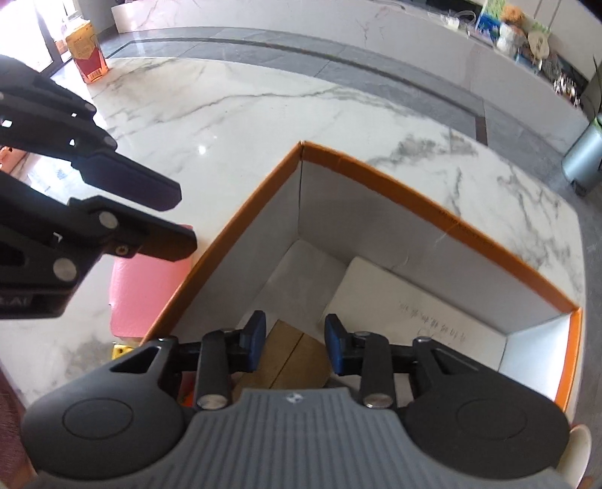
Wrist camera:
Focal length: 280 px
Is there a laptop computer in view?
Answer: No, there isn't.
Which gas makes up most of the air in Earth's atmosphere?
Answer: Nitrogen makes up most of the air.
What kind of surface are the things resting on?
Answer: They are on a white, marble-patterned tabletop with grey veins.
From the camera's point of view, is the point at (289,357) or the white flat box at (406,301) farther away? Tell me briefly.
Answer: The white flat box, by depth.
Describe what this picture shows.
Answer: A black robotic gripper reaches into an open white box with orange edging that holds a few items, while another black gripper comes in from the left.
